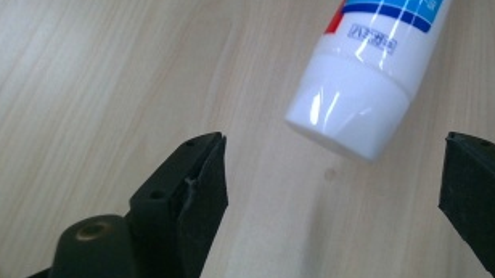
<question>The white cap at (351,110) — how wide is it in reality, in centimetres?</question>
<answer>3.4 cm</answer>
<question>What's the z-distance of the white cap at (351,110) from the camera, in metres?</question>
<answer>0.107 m</answer>
